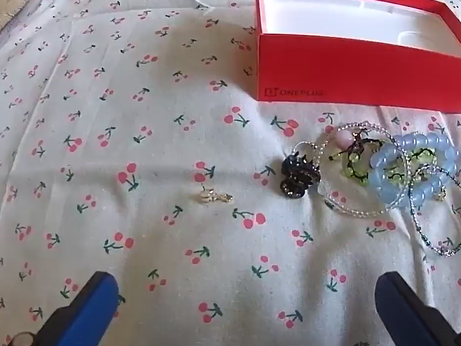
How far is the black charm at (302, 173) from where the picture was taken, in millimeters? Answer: 176
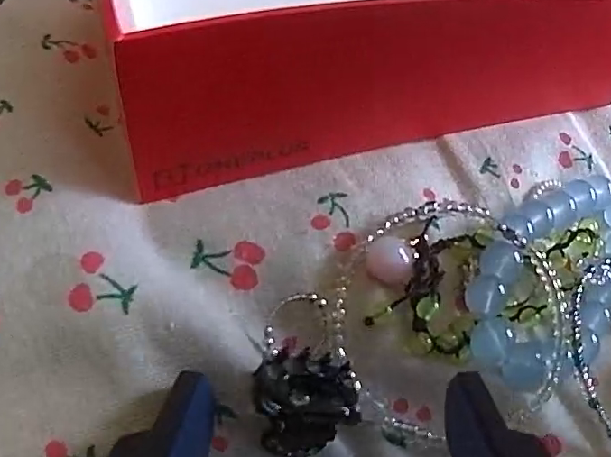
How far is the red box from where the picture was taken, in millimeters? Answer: 116
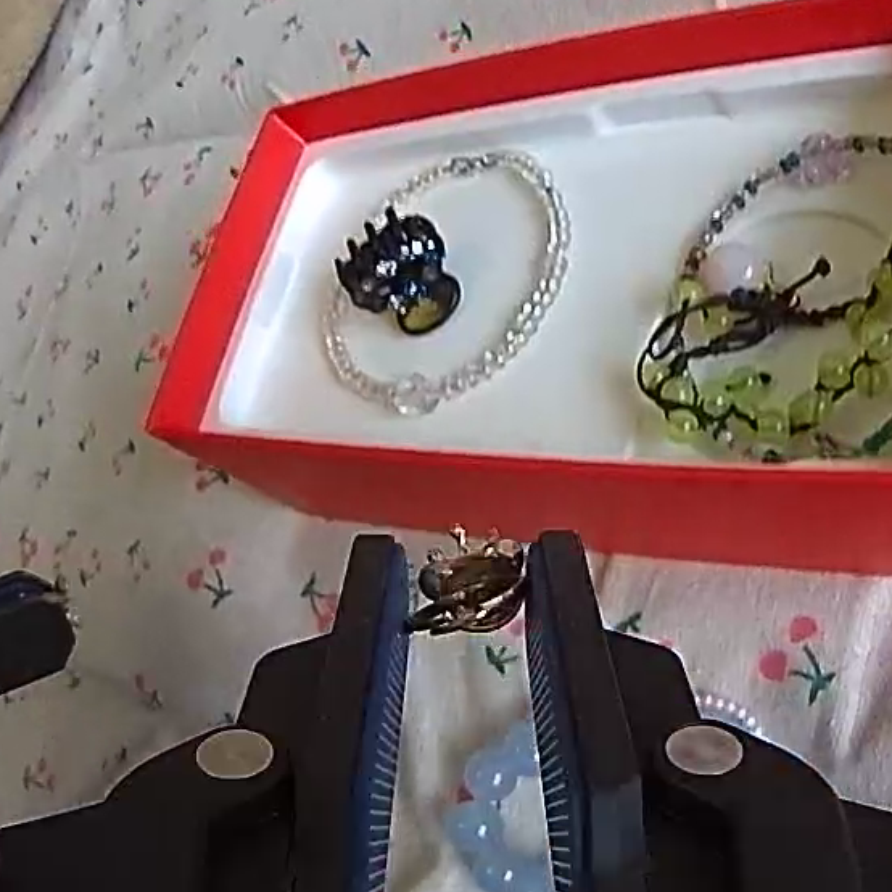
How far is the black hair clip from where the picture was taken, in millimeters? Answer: 208
